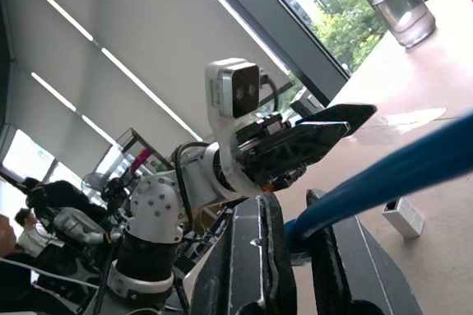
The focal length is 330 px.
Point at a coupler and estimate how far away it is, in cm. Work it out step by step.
Pixel: (405, 215)
Opposite edges: (395, 227), (416, 208)
Size in the image = sqrt((416 - 395)^2 + (227 - 208)^2) = 28 px
Physical size ≈ 2.5 cm
Depth = focal length * physical size / size in the image = 330 * 2.5 / 28 = 29.5 cm
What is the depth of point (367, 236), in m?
0.072
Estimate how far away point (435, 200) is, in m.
0.283
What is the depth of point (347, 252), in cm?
6.6
